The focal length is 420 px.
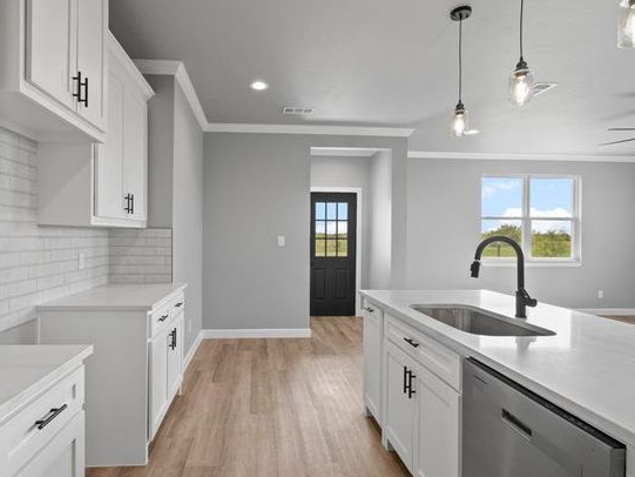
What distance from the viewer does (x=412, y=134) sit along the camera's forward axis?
6035mm

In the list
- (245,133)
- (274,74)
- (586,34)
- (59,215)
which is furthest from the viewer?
(245,133)

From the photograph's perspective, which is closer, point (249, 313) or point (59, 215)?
point (59, 215)

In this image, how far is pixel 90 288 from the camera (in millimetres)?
2801

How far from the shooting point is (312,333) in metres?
5.73

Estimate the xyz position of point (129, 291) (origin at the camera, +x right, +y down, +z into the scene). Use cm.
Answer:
(-127, 36, 269)

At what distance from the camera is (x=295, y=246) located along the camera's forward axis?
5.33m

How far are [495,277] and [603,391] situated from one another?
22.0 feet

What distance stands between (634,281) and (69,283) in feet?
28.6

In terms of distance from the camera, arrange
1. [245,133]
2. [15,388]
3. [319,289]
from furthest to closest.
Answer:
1. [319,289]
2. [245,133]
3. [15,388]

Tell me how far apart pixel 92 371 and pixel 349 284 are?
17.1ft

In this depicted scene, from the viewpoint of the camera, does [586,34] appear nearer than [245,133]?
Yes

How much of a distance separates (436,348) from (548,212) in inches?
269

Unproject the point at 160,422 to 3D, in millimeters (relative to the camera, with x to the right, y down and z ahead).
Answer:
(-1014, 1167, 2587)

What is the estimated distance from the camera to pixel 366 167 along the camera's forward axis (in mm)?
7033

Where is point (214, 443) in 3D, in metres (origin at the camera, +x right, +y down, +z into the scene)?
(-0.65, 1.26, 2.54)

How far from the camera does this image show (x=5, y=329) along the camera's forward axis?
178cm

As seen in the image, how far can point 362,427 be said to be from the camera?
2861 millimetres

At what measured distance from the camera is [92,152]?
7.26ft

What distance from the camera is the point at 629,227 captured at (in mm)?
7754

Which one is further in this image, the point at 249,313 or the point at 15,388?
the point at 249,313

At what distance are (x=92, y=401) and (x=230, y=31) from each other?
2.50m

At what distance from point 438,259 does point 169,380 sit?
5.41m
